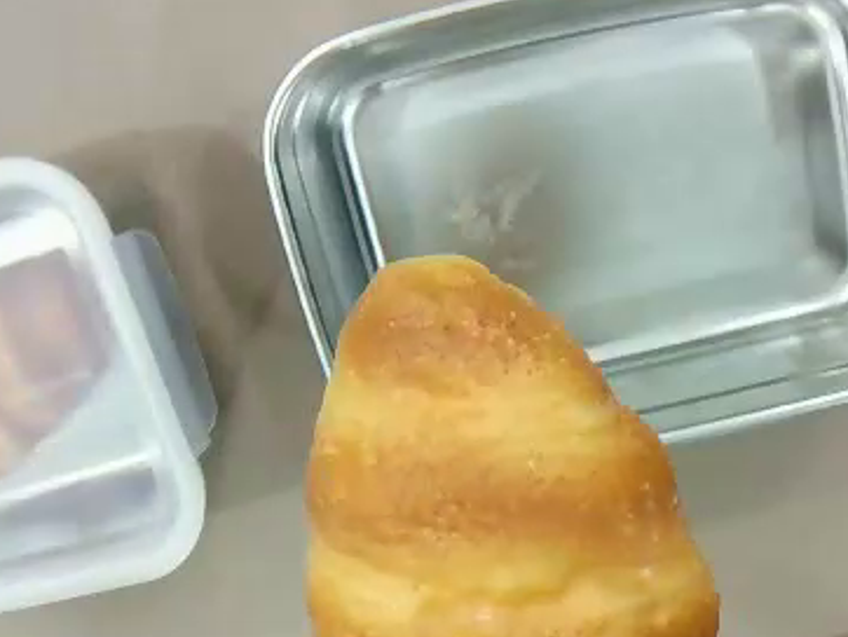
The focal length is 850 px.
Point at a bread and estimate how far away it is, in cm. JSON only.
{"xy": [507, 635], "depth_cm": 9.0}
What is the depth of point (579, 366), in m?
0.10
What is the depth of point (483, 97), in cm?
24.4
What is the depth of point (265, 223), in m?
0.26
